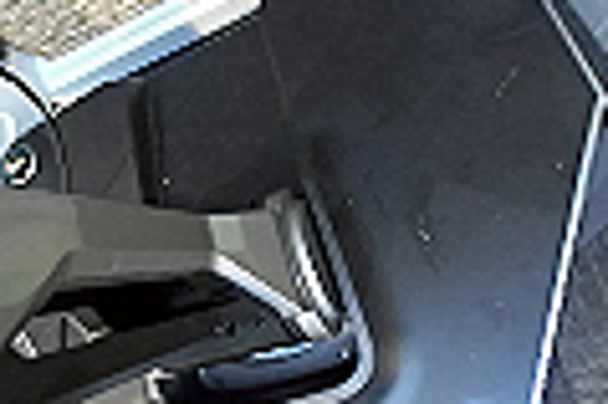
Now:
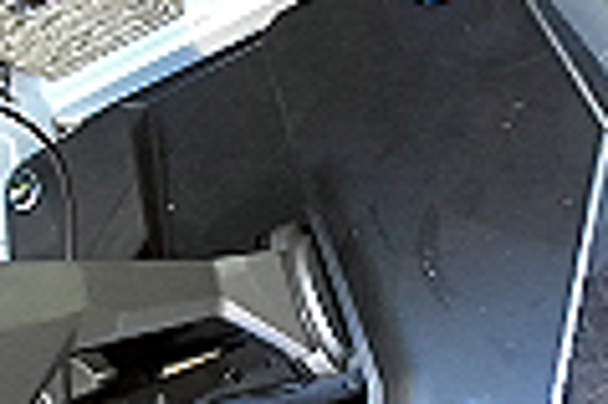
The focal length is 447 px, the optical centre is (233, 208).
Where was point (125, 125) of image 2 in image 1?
[123, 100]
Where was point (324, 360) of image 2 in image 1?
[318, 324]
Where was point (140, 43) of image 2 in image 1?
[135, 22]
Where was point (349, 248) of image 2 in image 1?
[344, 216]
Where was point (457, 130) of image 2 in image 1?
[451, 98]
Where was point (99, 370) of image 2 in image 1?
[94, 329]
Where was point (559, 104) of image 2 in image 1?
[552, 71]
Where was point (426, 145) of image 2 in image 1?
[421, 113]
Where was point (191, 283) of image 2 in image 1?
[184, 234]
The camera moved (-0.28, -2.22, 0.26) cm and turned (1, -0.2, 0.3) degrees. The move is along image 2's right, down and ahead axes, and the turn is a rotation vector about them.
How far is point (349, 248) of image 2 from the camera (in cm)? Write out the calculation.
Match in image 1: (344, 216)
Lens distortion: small
Without the rotation = (344, 216) rotated by (-1, 0.2, -0.3) degrees = (346, 223)
Shift in y = 223 − 248 = -25 px
Pixels from centre = 223 − 208 = 15 px
Depth = (focal length × move down − pixels from centre × move ahead) / shift = (447 × (-2.22) − 15 × 0.26) / (-25) = (-992.34 − 3.9) / (-25) = -996.24 / (-25) = 39.8 cm
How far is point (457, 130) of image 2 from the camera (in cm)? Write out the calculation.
Match in image 1: (451, 98)
Lens distortion: small
Without the rotation = (451, 98) rotated by (-1, 0.2, -0.3) degrees = (451, 105)
Shift in y = 105 − 130 = -25 px
Pixels from centre = 105 − 208 = -103 px
Depth = (focal length × move down − pixels from centre × move ahead) / shift = (447 × (-2.22) − (-103) × 0.26) / (-25) = (-992.34 − (-26.78)) / (-25) = -965.56 / (-25) = 38.6 cm
